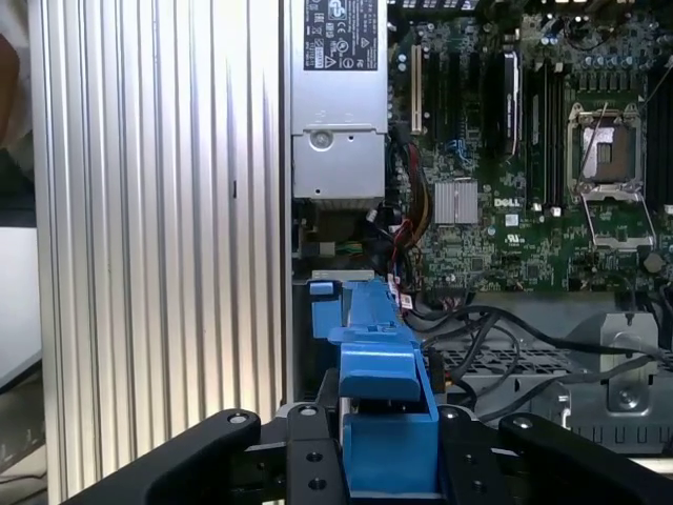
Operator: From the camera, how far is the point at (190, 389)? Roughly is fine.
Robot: It's 46 centimeters away.
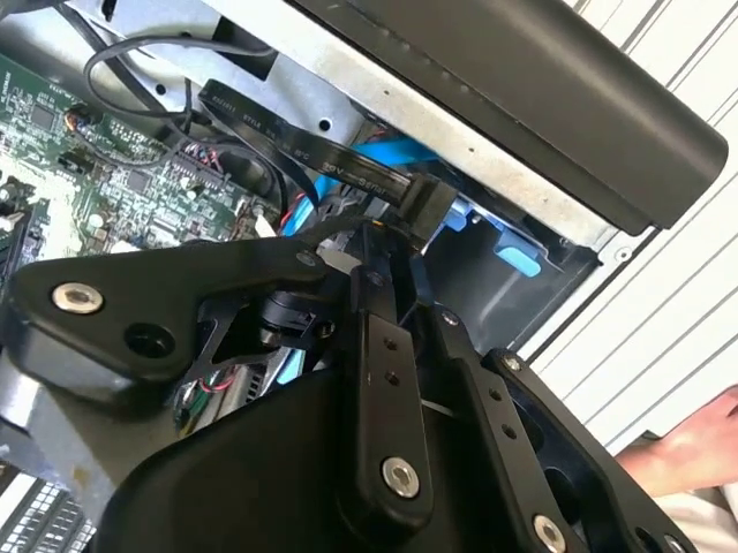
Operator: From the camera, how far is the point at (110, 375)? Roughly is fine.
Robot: It's 6 centimeters away.
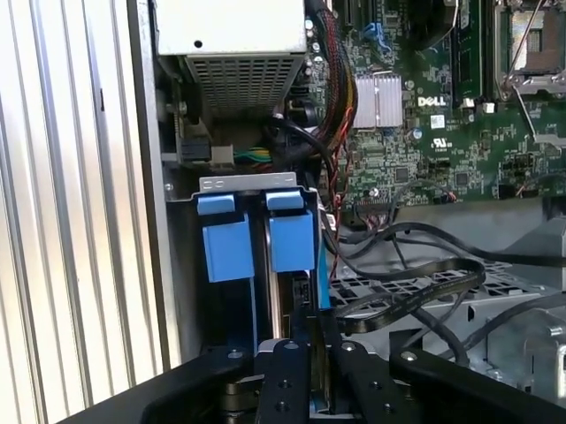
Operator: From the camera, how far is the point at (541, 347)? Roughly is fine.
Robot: It's 20 centimeters away.
